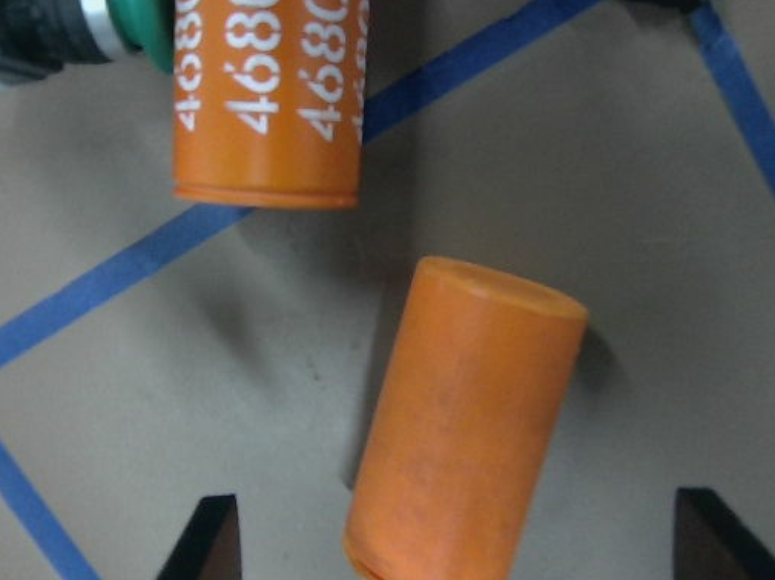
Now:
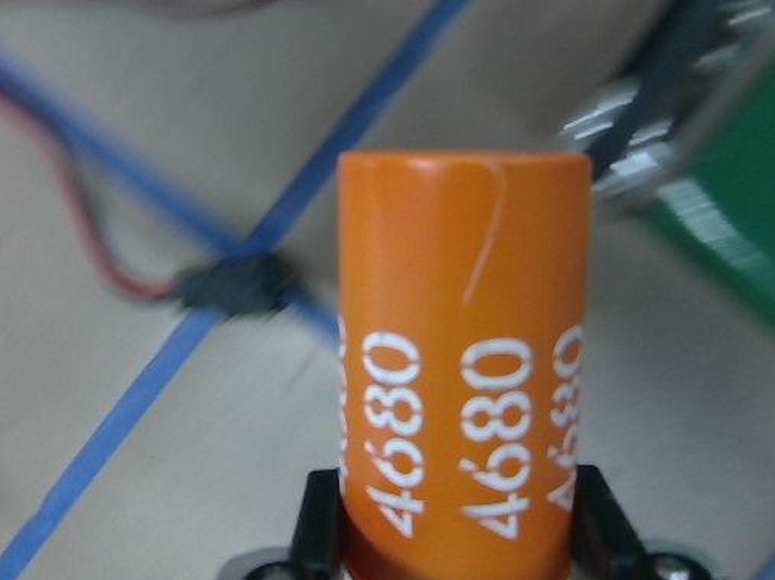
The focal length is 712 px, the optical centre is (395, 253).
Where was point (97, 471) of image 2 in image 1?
[378, 132]
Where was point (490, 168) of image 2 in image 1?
moved
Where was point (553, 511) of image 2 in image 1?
moved
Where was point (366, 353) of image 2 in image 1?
moved
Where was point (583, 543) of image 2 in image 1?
on the gripper
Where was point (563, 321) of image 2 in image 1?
moved
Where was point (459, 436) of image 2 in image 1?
moved
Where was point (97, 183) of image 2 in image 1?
out of view
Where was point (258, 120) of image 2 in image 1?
out of view
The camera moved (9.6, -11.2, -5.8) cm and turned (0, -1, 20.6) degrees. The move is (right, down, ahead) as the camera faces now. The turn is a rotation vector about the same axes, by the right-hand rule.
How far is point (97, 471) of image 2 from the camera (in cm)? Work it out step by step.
Match in image 1: (378, 132)
Lens distortion: small
Without the rotation = (378, 132) rotated by (0, 1, -20.6) degrees = (349, 144)
Shift in y = 144 - 471 = -327 px
Pixels from centre = 144 - 253 = -109 px
Depth = (focal length × move down - pixels from centre × move ahead) / shift = (712 × (-11.2) - (-109) × (-5.8)) / (-327) = (-7974.4 - 632.2) / (-327) = -8606.6 / (-327) = 26.3 cm
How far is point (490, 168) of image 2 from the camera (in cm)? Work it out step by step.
Match in image 1: it moved, so can't triangulate
Depth by eye ≈ 10.8 cm
